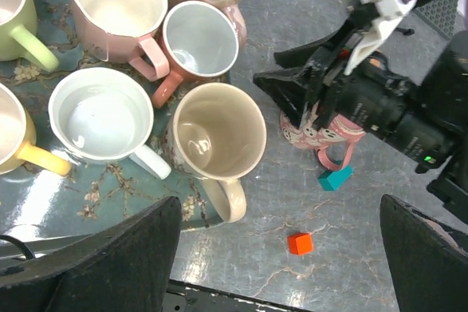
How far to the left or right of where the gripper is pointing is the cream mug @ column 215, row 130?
8.0 cm to the left.
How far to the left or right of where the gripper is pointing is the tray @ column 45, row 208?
25.1 cm to the left.
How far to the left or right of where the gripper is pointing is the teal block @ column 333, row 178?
8.1 cm to the right.
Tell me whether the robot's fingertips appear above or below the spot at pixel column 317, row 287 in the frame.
Above.
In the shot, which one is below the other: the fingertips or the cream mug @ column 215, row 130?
The fingertips.
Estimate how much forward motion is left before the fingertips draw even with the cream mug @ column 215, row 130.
21.8 cm.
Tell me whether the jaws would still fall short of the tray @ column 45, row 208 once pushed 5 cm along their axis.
Yes.
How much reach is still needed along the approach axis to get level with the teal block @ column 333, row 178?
23.5 cm.
